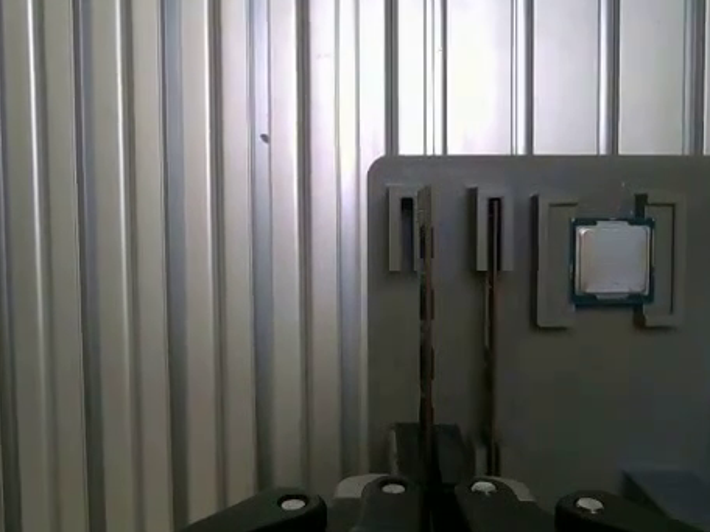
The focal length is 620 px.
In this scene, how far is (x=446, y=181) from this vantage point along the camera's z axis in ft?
0.88

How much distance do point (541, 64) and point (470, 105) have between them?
37 millimetres

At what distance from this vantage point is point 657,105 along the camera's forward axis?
0.27 meters

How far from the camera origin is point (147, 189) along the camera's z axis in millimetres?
281

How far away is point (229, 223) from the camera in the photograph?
11.07 inches

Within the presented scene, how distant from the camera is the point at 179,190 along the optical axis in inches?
11.07

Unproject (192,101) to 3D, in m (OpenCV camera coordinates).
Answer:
(-0.073, -0.074, 0.278)

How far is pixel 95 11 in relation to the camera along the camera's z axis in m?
0.28

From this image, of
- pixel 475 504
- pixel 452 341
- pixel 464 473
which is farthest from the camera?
pixel 452 341

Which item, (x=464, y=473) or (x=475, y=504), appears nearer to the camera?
(x=475, y=504)

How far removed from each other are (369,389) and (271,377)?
0.05 m

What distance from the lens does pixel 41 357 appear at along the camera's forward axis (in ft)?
0.95

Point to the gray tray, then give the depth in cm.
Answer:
[600,400], 27.4 cm

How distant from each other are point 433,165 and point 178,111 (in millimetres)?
118

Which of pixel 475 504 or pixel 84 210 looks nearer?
pixel 475 504

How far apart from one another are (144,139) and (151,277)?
63 millimetres

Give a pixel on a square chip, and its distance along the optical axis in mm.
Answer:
(612,263), 258 mm

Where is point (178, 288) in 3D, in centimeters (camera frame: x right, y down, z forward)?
(-8.0, 1.0, 28.4)

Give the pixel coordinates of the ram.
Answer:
(427, 325)

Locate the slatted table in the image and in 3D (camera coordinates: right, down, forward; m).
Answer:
[162, 263], at (-0.087, -0.001, 0.284)

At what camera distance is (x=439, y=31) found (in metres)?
0.27
